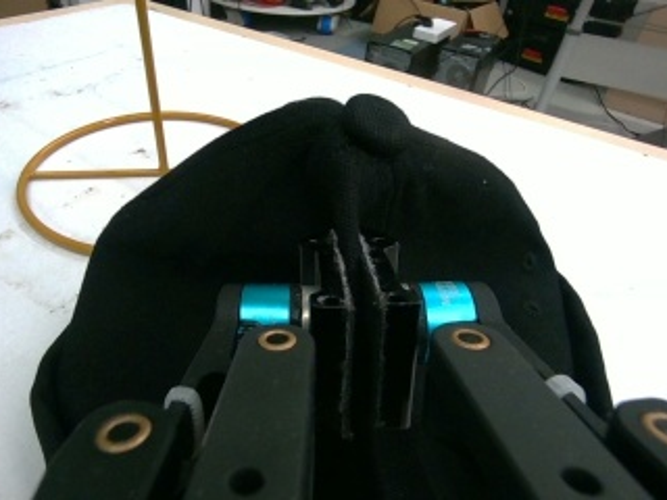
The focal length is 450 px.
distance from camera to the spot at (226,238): 12.8cm
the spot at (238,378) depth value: 6.2cm
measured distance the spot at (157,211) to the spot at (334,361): 7.1cm
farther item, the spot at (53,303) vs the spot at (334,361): the spot at (53,303)
